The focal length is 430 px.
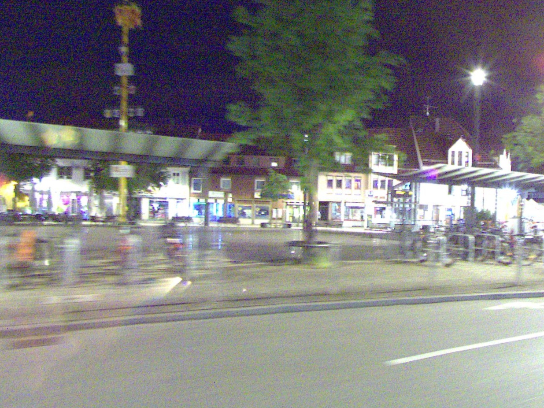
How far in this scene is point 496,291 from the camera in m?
7.56

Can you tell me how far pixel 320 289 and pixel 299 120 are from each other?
4.66m

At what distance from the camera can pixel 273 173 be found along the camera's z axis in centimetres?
4241

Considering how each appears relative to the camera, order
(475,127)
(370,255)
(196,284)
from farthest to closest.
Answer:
(475,127), (370,255), (196,284)

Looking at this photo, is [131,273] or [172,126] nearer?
[131,273]

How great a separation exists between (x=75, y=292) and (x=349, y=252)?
8.47m

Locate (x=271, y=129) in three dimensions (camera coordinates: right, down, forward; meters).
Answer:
(0.01, -2.05, 12.63)

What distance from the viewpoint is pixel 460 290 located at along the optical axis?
7.55m

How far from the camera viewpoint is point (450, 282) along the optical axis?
26.7 ft

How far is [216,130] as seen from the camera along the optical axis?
56532mm

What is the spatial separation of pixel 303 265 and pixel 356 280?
2.10 m

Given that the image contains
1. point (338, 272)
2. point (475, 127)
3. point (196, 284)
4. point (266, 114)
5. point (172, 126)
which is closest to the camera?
point (196, 284)

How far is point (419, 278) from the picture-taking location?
862 cm

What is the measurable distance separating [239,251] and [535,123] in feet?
35.5

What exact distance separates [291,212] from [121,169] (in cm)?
3173

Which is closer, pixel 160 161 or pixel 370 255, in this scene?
pixel 160 161

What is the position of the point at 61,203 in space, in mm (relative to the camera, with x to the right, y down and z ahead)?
(-22148, -33, 49424)

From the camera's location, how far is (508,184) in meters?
13.1

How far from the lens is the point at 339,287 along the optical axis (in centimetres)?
772

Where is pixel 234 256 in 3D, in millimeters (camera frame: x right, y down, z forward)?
(-994, 1360, 11904)

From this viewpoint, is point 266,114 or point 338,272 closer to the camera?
point 338,272

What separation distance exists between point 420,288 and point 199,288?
3927 mm

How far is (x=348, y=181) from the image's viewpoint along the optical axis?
51.6 m
